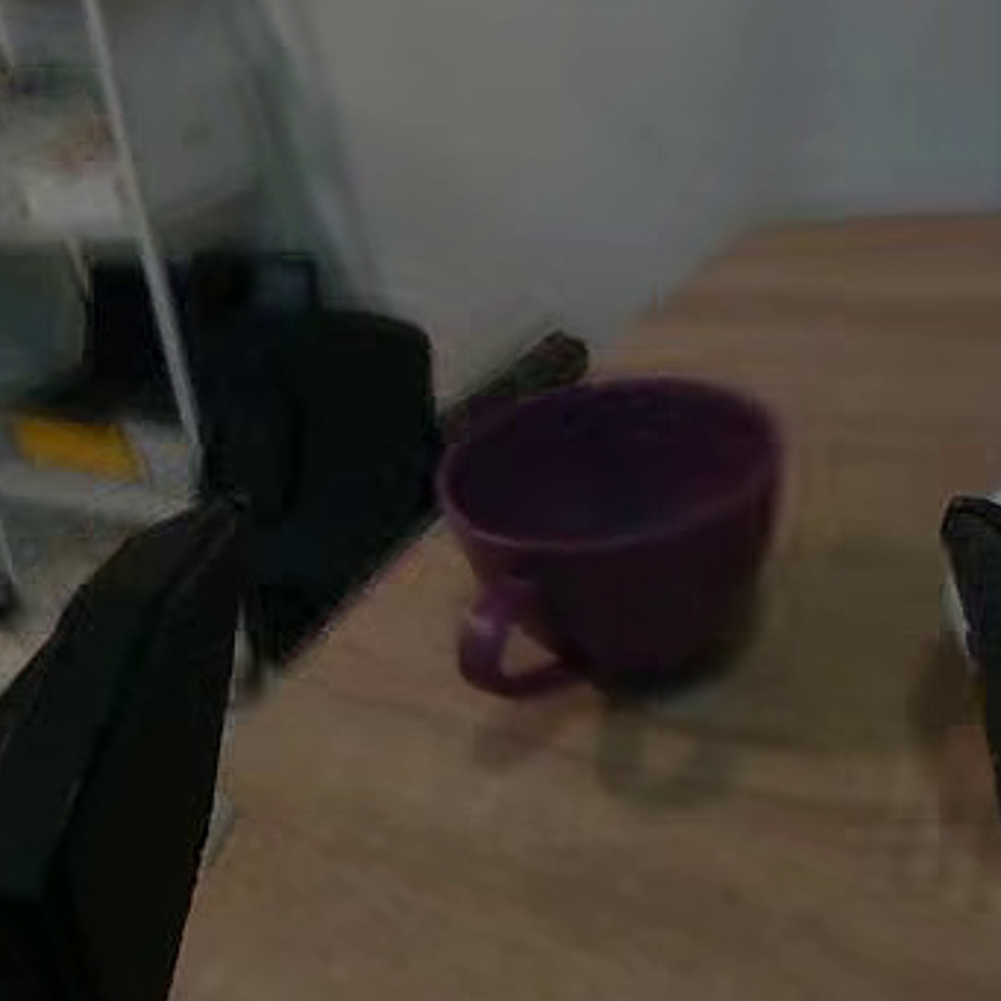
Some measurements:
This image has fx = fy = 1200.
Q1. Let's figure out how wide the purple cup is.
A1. 7.5 centimeters

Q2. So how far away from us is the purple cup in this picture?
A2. The depth is 28.4 centimeters.

